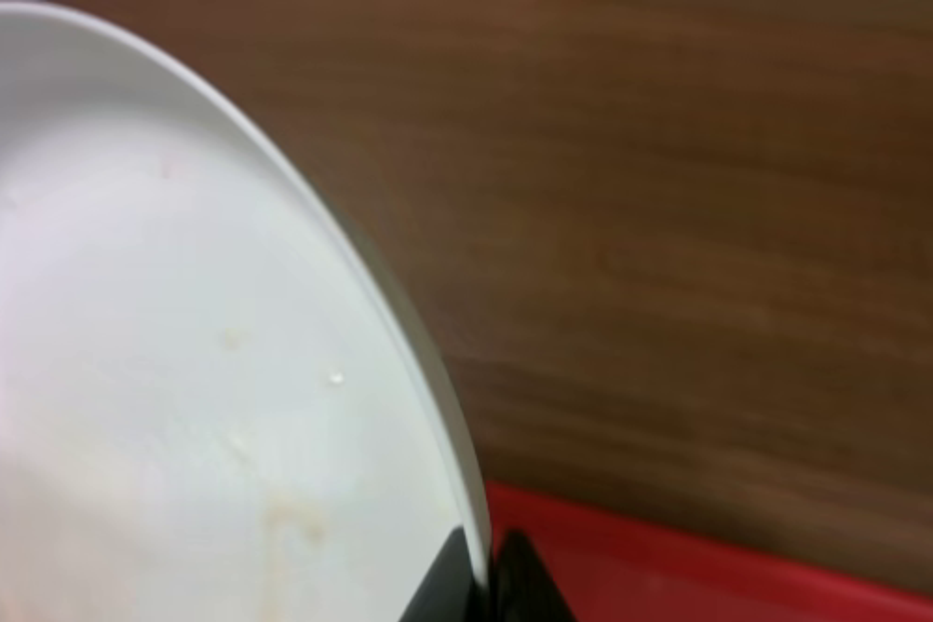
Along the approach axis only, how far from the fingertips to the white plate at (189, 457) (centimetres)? Approximately 4.2 cm
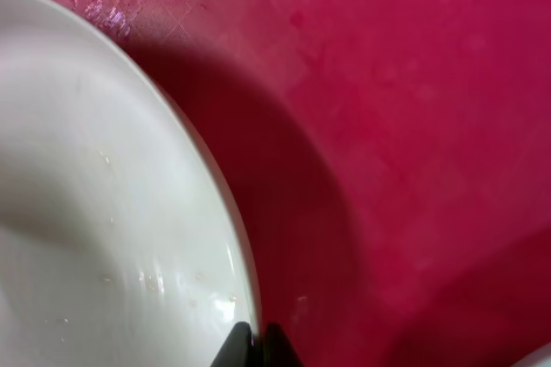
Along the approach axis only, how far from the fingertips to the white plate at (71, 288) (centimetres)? Approximately 2.9 cm
